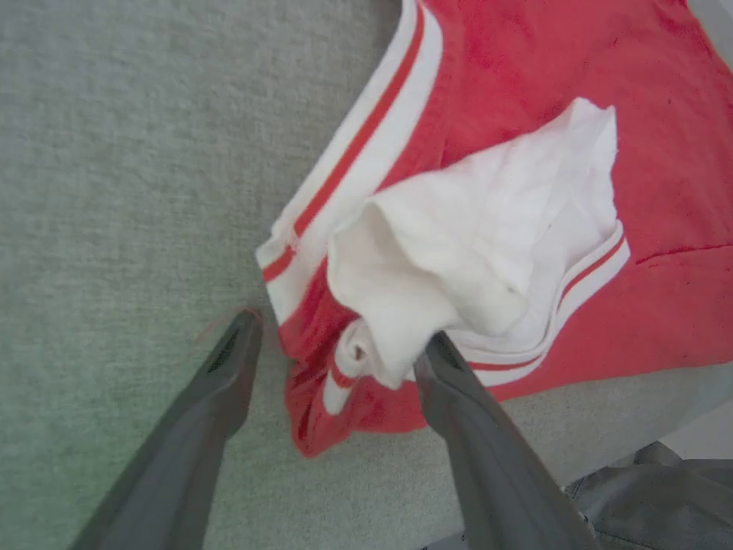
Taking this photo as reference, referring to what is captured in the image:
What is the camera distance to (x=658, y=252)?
20.3cm

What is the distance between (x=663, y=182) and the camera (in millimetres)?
205

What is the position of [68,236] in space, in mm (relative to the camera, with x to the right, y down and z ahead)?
(-66, -8, 79)

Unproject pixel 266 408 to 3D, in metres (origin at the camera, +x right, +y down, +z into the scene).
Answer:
(-0.028, 0.038, 0.106)

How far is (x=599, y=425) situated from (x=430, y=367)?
0.612ft

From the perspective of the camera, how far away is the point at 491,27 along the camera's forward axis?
0.136m

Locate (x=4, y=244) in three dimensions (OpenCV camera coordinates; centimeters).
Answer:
(-7.6, -0.6, 7.4)

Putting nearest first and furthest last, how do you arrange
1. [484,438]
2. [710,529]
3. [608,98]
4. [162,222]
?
[484,438], [162,222], [608,98], [710,529]

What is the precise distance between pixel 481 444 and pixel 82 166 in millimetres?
100

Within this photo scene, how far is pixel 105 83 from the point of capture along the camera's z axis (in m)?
0.081

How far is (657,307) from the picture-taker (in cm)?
20.6

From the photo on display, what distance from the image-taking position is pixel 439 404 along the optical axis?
7.9 centimetres

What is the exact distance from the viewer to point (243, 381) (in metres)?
0.081

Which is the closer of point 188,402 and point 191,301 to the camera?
point 188,402

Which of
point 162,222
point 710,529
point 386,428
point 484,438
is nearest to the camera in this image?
point 484,438

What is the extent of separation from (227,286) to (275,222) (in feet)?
0.070

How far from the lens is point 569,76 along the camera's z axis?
16.3 centimetres

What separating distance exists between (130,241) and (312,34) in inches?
3.00

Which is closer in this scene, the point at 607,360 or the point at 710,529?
the point at 607,360

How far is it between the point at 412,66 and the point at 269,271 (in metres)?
0.068

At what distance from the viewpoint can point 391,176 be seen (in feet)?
0.324

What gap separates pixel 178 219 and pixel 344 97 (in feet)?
0.196

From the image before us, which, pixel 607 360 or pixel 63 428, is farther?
pixel 607 360
